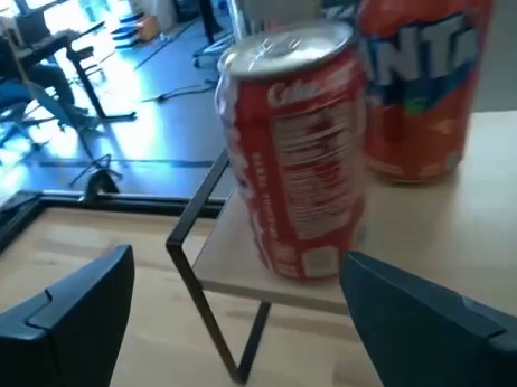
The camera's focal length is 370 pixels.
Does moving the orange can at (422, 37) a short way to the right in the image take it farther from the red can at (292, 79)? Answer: yes
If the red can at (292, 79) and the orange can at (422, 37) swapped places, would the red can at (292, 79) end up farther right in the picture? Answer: yes
